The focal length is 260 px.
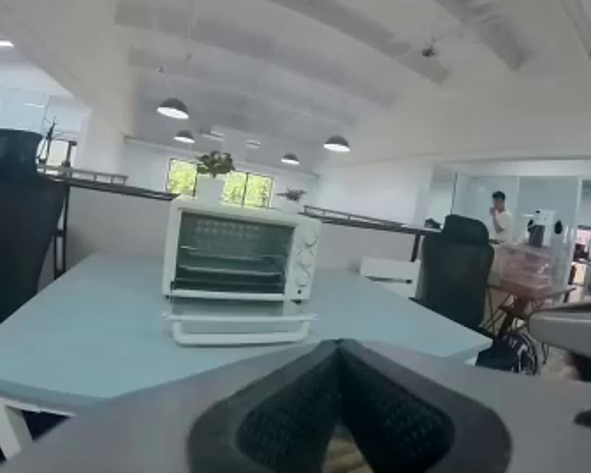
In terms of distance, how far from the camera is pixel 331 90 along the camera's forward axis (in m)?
4.483

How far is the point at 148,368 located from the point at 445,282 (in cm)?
159.4

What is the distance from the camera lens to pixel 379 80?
3.983 m

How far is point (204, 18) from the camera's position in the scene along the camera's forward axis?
10.100ft

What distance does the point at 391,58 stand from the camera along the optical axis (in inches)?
131.67

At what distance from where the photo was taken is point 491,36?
2.202 meters

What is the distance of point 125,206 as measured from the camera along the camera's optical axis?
0.965 meters

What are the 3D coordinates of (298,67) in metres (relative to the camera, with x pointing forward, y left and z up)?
(3.892, 0.018, 2.799)

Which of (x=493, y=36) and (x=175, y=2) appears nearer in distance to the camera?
(x=493, y=36)

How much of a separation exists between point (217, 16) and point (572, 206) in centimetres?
643.2

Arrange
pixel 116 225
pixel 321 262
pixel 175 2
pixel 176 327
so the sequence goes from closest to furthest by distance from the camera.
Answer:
1. pixel 176 327
2. pixel 116 225
3. pixel 321 262
4. pixel 175 2

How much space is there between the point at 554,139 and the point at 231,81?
5.303 m

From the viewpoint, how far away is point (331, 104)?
194.47 inches

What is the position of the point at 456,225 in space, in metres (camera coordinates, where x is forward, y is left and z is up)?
(1.508, -1.027, 0.051)

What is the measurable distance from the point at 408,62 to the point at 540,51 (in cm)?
192.9

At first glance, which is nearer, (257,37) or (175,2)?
(175,2)

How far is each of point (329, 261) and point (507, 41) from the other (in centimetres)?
370.5

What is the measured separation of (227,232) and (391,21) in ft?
11.750

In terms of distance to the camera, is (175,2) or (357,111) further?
(357,111)

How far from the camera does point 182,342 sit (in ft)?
1.589

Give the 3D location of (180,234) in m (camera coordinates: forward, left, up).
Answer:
(0.675, 0.299, 0.001)

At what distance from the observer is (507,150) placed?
2.774m

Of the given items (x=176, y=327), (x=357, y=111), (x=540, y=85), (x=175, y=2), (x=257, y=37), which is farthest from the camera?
(x=357, y=111)
